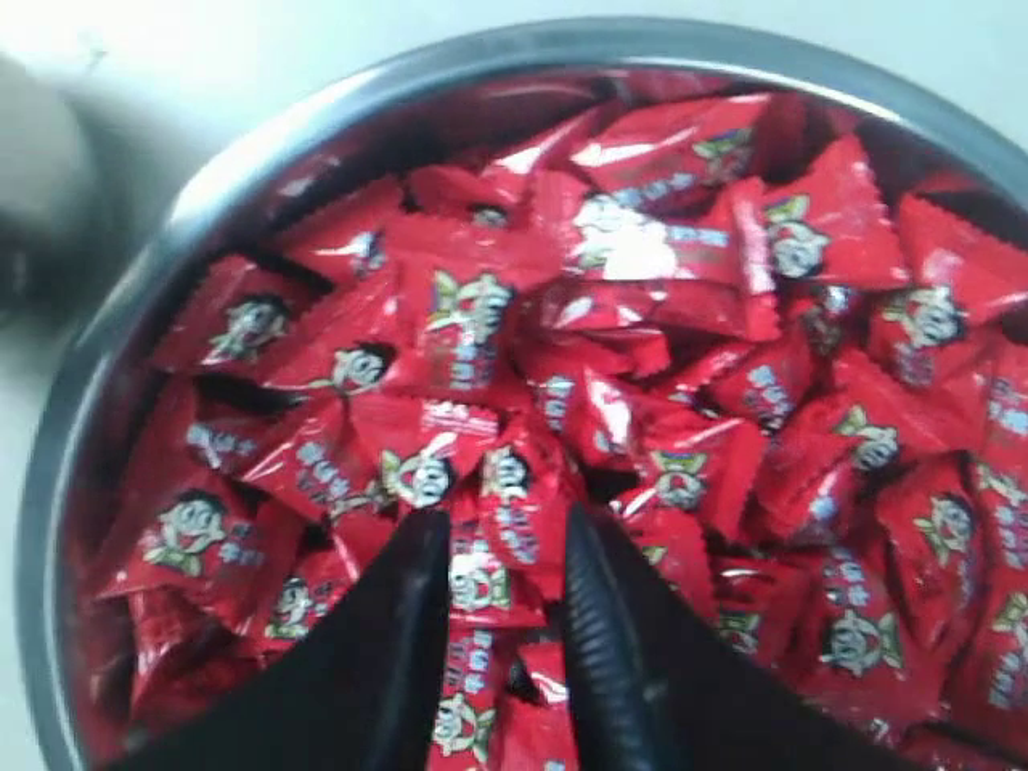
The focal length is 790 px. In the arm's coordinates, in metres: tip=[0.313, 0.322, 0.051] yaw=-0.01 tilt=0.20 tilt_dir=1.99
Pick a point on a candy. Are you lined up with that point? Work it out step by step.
Candy: at (244, 305)
Going straight down, the gripper lands at: (521, 482)
Error right in the picture ~ -0.055 m
Error up in the picture ~ 0.032 m
Picture right, in the arm's axes = (cos(yaw), sin(yaw)) = (cos(-0.01), sin(-0.01)) = (1.000, -0.010)
Picture up, in the arm's axes = (-sin(yaw), cos(yaw)) = (0.010, 1.000)
Move = error right * picture right + error up * picture up = -0.055 * (1.000, -0.010) + 0.032 * (0.010, 1.000) = (-0.055, 0.033) m
Goal = tip + move = (0.313, 0.322) + (-0.055, 0.033) = (0.258, 0.355) m
Distance to move = sqrt((-0.055)**2 + 0.033**2) = 0.064 m
Lined up (within 0.02 m)? 0.064 >= 0.02, so no
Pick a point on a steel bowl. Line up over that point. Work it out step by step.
Steel bowl: at (461, 92)
Going straight down, the gripper lands at: (521, 482)
Error right in the picture ~ -0.012 m
Error up in the picture ~ 0.073 m
Picture right, in the arm's axes = (cos(yaw), sin(yaw)) = (cos(-0.01), sin(-0.01)) = (1.000, -0.010)
Picture up, in the arm's axes = (-sin(yaw), cos(yaw)) = (0.010, 1.000)
Move = error right * picture right + error up * picture up = -0.012 * (1.000, -0.010) + 0.073 * (0.010, 1.000) = (-0.011, 0.073) m
Goal = tip + move = (0.313, 0.322) + (-0.011, 0.073) = (0.302, 0.395) m
Distance to move = sqrt((-0.011)**2 + 0.073**2) = 0.074 m
Lined up already (within 0.02 m)? 0.074 >= 0.02, so no
